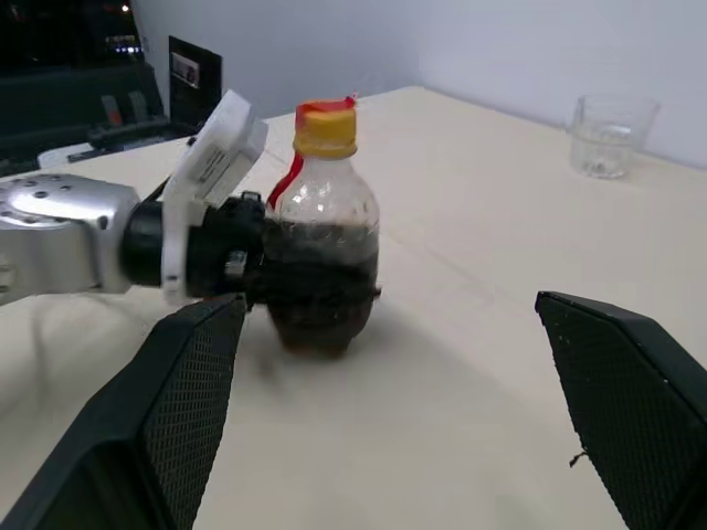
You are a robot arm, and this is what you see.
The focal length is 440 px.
- Give the 3D distance separating the bottle at pixel (322, 257) and pixel (671, 361). Measure in m.
= 0.193
- How far into the scene is the bottle at pixel (322, 257), counting from the camera (m)?
= 0.248
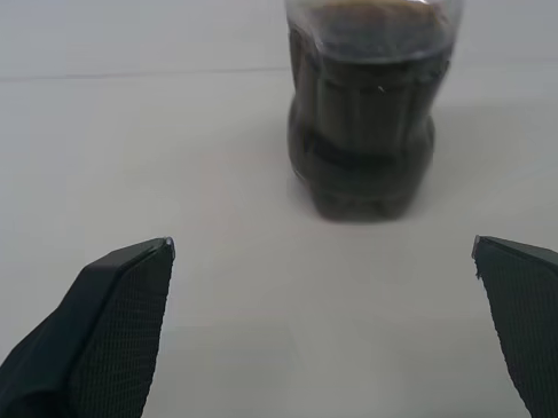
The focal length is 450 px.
- Give the 3D distance separating the dark drink at pixel (374, 127) and pixel (528, 276). Measure in m.
= 0.098
- How far into the scene is pixel (356, 239), counting from the camera (m)?
= 0.192
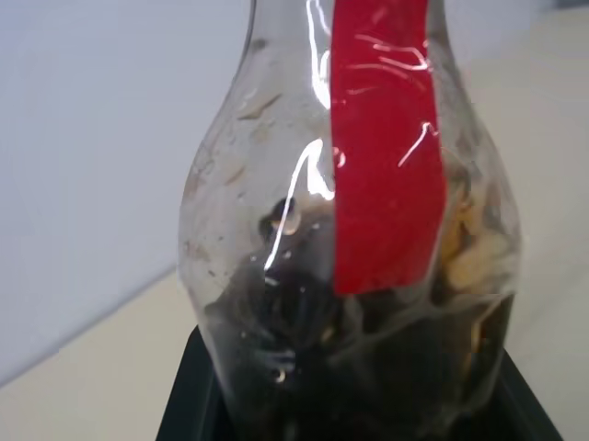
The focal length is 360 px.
- Give the 3D distance separating pixel (110, 254) and pixel (561, 424). Measure in m.
= 0.544
- How far into the scene is pixel (513, 320), counting from the camera (m)?
= 0.253
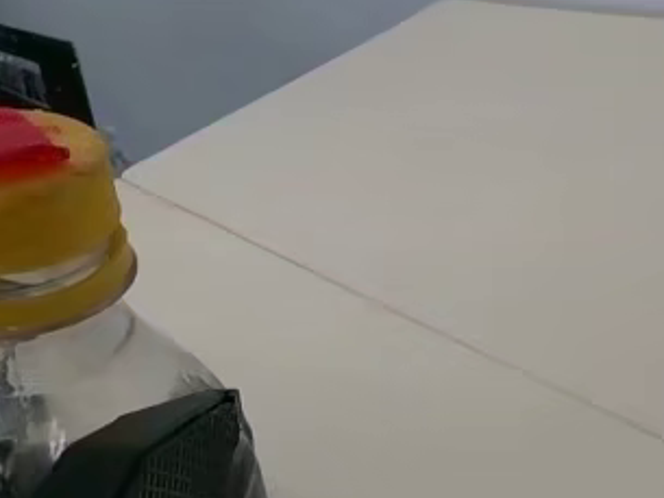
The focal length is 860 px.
- Give the 3D distance separating pixel (18, 262) and pixel (107, 262). Measure in m.
= 0.013
- How far into the scene is pixel (107, 262), counting from the camera (m)?
= 0.132
